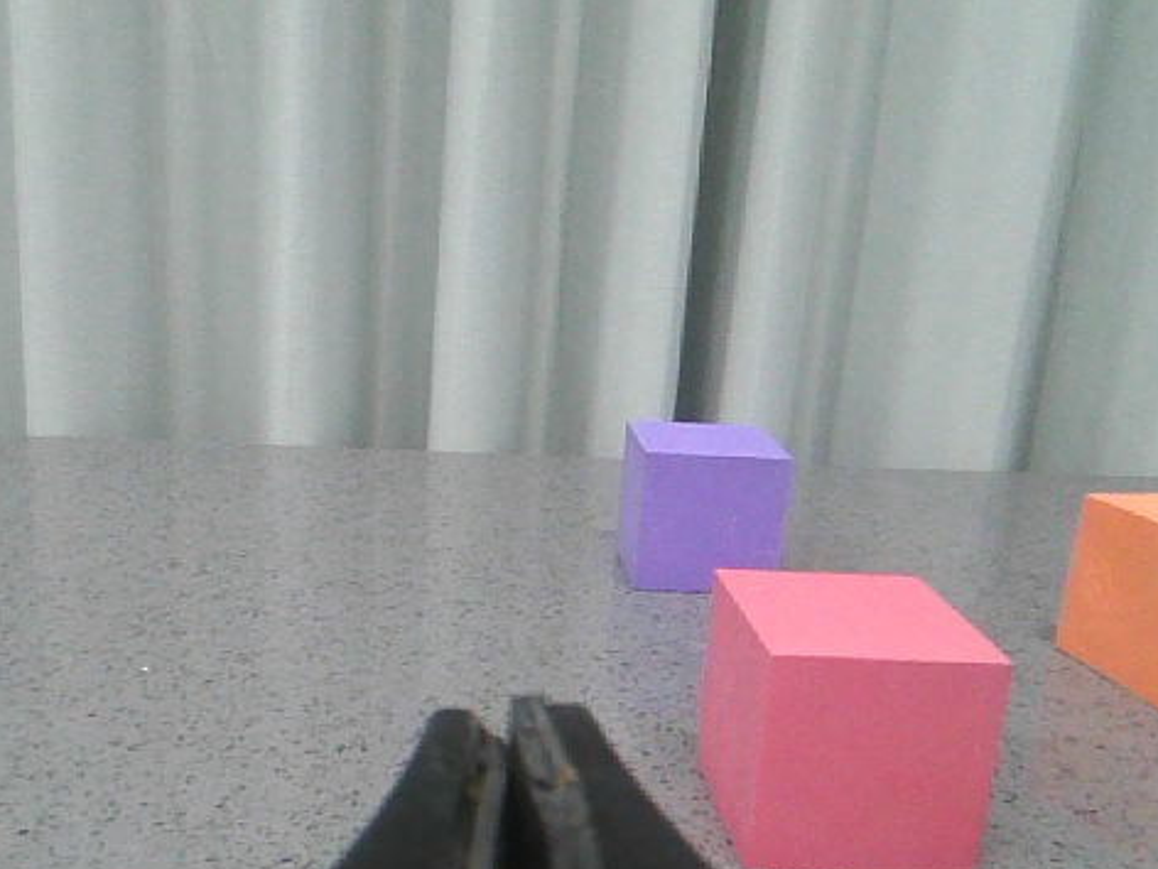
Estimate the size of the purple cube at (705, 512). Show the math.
Actual span ~ 7.2 cm
Edges: (702, 590), (710, 425)
Span in pixels = sqrt((710 - 702)**2 + (590 - 425)**2) = 165 px
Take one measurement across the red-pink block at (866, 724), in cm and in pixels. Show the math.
Actual span ~ 8.1 cm
Edges: (701, 718), (1001, 730)
Span in pixels = sqrt((1001 - 701)**2 + (730 - 718)**2) = 300 px
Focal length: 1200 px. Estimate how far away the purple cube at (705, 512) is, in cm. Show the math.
Depth = focal length * actual span / span in pixels = 1200 * 7.2 / 165 = 52.4 cm
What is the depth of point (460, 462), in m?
0.693
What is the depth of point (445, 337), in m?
0.709
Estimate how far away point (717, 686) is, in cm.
34.1
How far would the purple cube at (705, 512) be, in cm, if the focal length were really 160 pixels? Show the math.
Depth = focal length * actual span / span in pixels = 160 * 7.2 / 165 = 7.0 cm
